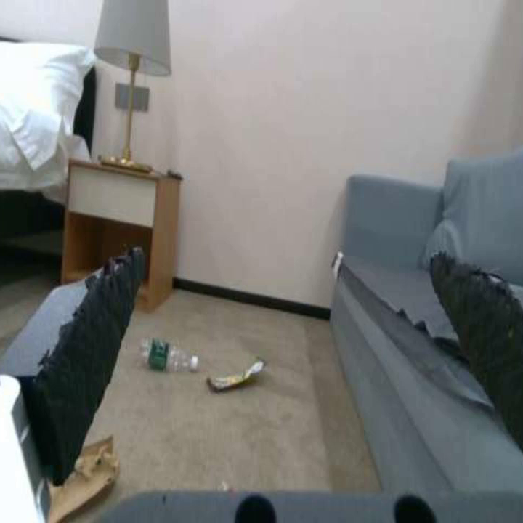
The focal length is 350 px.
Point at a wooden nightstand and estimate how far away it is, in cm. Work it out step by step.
Pixel: (120, 209)
Opposite edges: (64, 231), (176, 240)
Size in the image = sqrt((176 - 64)^2 + (240 - 231)^2) = 112 px
Actual size ≈ 48.6 cm
Distance = focal length * actual size / size in the image = 350 * 48.6 / 112 = 151.9 cm
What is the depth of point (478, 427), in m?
0.438
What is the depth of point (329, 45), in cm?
175.8
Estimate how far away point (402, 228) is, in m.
1.643
